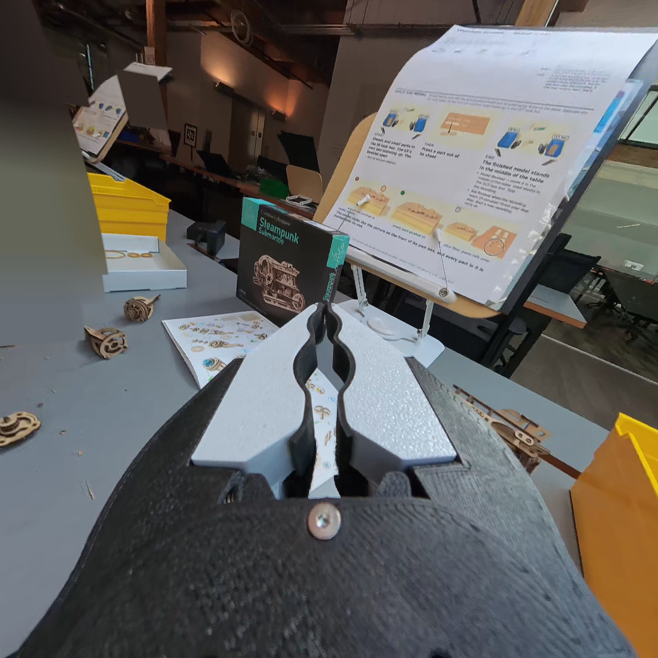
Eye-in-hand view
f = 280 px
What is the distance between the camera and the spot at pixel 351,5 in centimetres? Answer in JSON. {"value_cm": 392.2}
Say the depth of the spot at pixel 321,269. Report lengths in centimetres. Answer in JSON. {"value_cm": 36.8}
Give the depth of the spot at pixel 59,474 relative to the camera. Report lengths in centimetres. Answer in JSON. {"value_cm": 20.1}
